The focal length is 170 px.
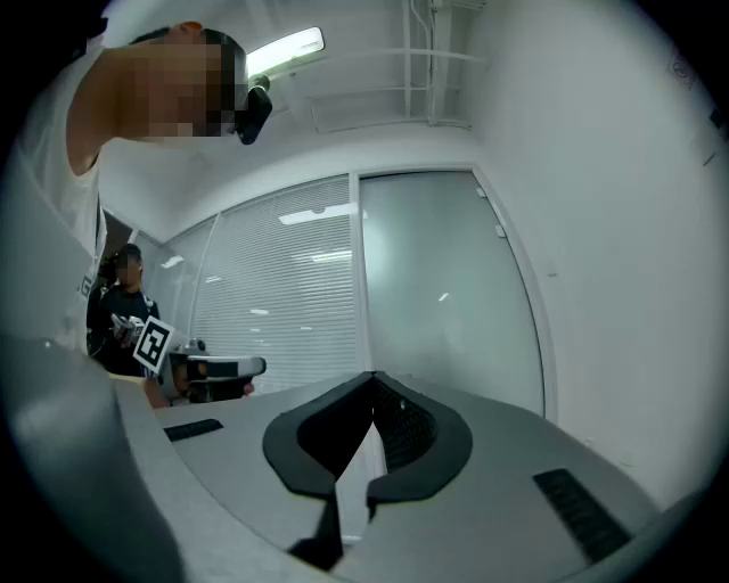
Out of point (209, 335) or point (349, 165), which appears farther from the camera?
point (349, 165)

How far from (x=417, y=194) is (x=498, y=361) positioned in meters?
1.066

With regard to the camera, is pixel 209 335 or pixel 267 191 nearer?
pixel 209 335

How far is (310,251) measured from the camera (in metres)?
0.908

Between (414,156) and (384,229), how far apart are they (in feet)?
2.331

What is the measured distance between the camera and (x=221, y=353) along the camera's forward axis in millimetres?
775

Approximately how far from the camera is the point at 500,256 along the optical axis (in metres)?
0.813

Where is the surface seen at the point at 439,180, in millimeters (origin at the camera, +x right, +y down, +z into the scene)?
(512, -757, 1052)

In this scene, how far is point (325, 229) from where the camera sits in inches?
37.15

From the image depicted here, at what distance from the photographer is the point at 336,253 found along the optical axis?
0.881 meters

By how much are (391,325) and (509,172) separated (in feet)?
4.667

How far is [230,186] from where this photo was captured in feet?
4.209

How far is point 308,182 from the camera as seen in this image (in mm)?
1098

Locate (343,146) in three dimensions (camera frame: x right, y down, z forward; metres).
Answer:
(-0.198, -1.211, 1.228)

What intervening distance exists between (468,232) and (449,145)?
3.025 ft

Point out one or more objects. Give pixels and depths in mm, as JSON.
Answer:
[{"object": "door", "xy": [445, 285], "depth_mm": 810}]

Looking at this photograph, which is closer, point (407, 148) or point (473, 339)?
point (473, 339)

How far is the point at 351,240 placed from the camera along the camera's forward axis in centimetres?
89.6
